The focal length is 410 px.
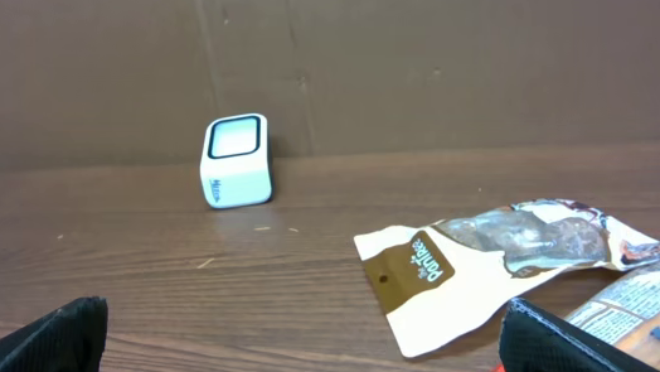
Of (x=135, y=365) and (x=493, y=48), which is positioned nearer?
(x=135, y=365)

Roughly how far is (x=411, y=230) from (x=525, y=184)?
0.181 m

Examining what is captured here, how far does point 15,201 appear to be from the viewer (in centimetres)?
66.0

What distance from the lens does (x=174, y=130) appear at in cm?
70.9

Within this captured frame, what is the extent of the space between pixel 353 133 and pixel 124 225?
1.182ft

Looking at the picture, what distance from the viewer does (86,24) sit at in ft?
2.117

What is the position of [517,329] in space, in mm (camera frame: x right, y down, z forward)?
(40, 31, 92)

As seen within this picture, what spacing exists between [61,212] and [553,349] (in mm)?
689

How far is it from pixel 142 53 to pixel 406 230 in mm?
522

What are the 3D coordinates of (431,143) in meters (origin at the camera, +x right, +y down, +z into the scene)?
(0.151, -0.065, 0.624)

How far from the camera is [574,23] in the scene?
513mm

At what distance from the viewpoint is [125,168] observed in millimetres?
726

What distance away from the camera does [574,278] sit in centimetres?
35.7

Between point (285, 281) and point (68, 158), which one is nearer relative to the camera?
point (285, 281)

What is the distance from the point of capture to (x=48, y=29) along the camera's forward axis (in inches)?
26.14

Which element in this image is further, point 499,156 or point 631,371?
point 499,156

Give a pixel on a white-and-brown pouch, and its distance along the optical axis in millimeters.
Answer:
[494, 255], 353 millimeters

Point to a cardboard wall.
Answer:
(407, 33)

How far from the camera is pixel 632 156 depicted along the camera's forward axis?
0.526 metres
